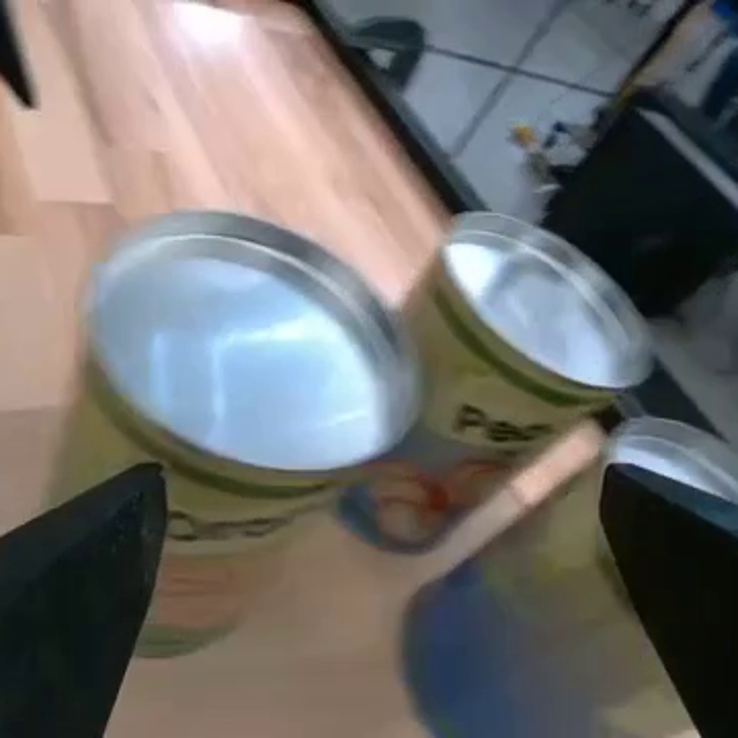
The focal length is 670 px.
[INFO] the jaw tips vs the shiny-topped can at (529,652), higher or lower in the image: higher
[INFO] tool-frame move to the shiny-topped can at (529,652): right: 37 mm, down: 65 mm, forward: 31 mm
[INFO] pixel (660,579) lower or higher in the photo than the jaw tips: lower
